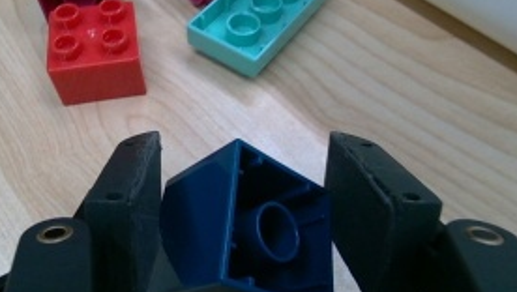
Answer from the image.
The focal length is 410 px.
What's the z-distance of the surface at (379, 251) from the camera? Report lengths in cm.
7.8
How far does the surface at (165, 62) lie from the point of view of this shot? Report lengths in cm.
16.0
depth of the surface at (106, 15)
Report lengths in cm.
14.0
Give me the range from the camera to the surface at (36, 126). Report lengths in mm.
138
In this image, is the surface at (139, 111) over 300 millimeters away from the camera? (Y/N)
N.
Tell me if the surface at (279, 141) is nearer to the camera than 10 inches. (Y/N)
Y.
